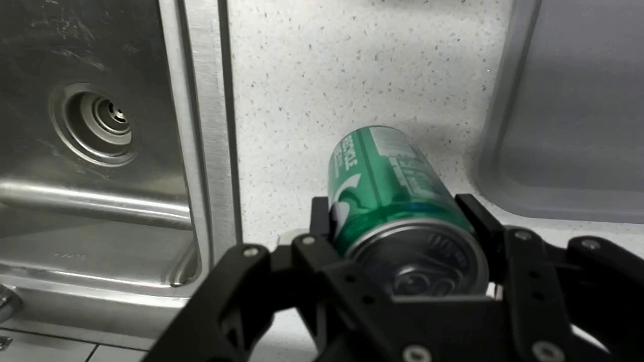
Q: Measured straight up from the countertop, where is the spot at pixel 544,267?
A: 7.6 inches
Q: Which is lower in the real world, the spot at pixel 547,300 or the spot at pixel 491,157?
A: The spot at pixel 491,157
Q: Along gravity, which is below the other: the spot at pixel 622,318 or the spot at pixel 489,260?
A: The spot at pixel 489,260
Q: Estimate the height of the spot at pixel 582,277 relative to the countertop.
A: 7.1 inches
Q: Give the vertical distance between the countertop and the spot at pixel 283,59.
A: 0.0 inches
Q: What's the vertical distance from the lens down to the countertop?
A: 10.5 inches
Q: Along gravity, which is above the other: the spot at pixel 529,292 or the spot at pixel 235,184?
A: The spot at pixel 529,292
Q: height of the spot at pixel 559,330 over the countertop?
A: 8.6 inches
